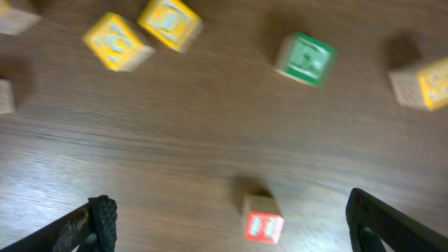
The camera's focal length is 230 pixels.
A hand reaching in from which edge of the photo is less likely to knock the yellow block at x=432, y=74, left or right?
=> left
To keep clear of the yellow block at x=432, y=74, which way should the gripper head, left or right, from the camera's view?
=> left
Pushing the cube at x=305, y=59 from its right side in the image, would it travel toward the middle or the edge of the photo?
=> the middle
